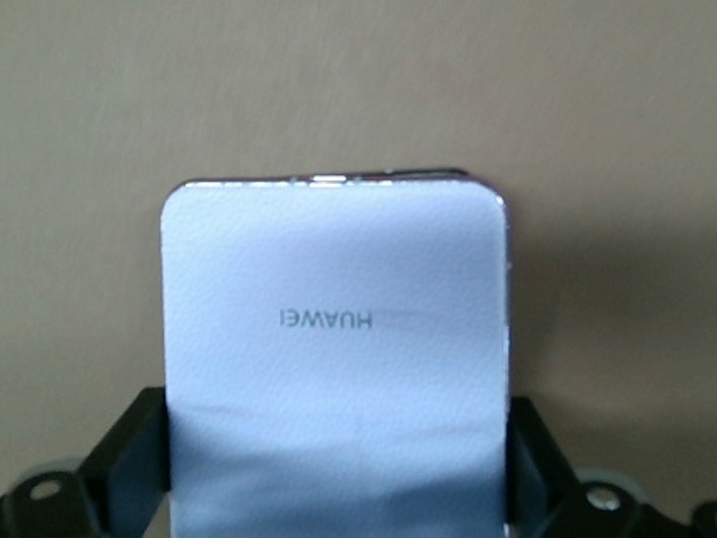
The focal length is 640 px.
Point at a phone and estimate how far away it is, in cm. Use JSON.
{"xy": [336, 303], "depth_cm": 13.7}
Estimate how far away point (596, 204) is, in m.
0.153
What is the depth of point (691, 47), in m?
0.151
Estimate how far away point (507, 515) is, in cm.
13.5
